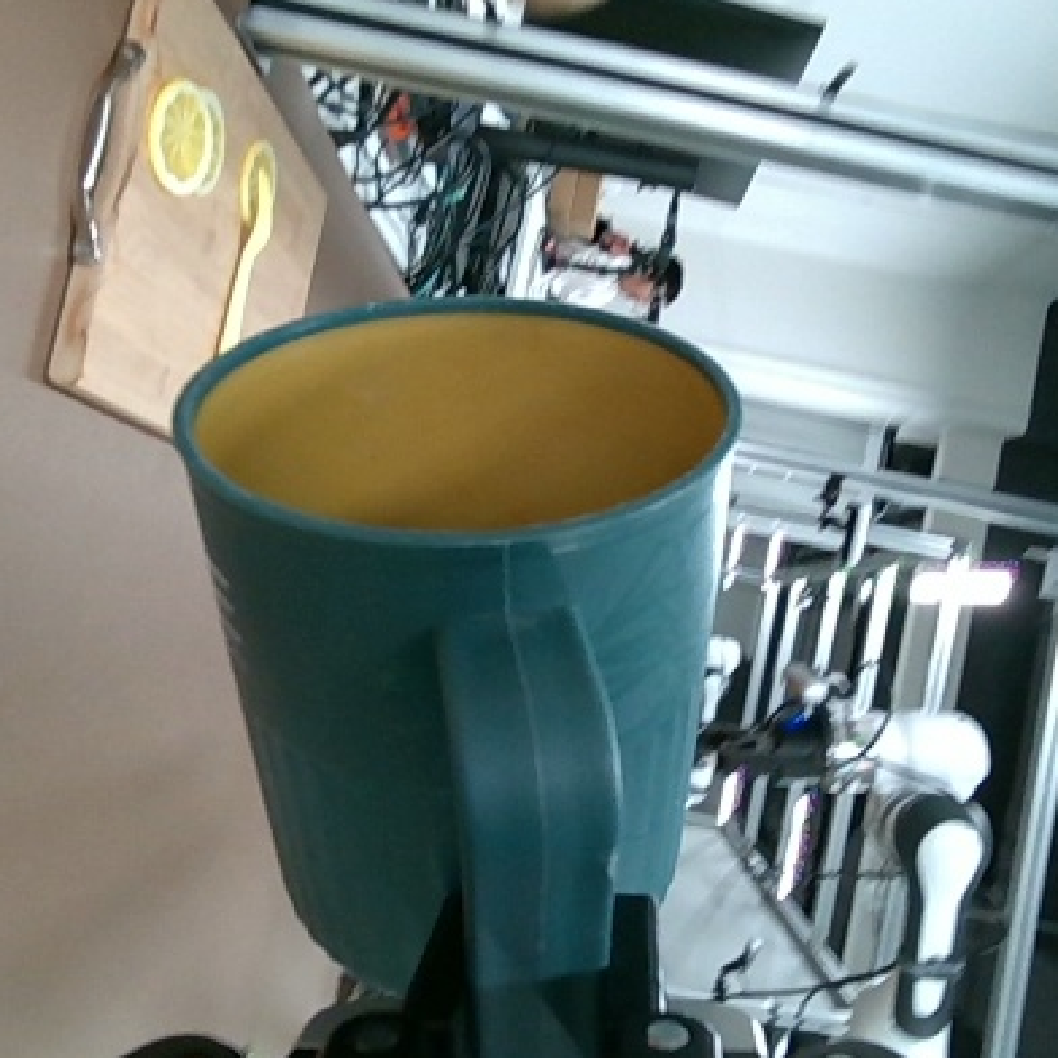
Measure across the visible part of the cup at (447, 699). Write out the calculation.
Physical size ~ 6.4 cm
Edges: (233, 669), (696, 734)
Size in the image = sqrt((696 - 233)**2 + (734 - 669)**2) = 468 px
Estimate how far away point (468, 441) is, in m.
0.181
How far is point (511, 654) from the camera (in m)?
0.116
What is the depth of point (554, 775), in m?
0.110
